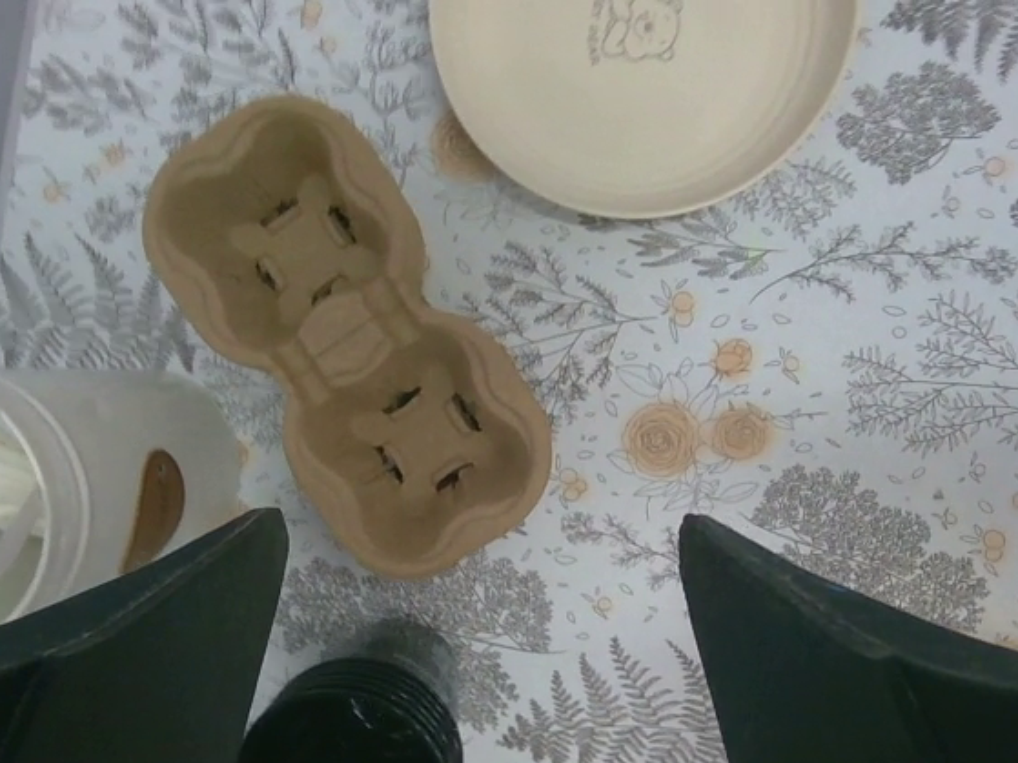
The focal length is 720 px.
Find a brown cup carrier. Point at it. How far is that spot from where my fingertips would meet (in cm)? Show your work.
Where the fingertips would meet: pixel (480, 530), depth ≈ 14.9 cm
Brown cup carrier: pixel (285, 241), depth ≈ 34.5 cm
Forward = object depth - fingertip depth = 34.5 - 14.9 = 19.6 cm
Right of the fingertips ≈ -9.6 cm
Down from the fingertips ≈ -11.6 cm
Straight-line distance = √(forward² + right² + down²) = √(19.6² + (-9.6)² + (-11.6)²) = 24.7 cm
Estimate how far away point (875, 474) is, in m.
0.367
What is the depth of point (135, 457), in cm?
29.7
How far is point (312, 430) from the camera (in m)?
0.318
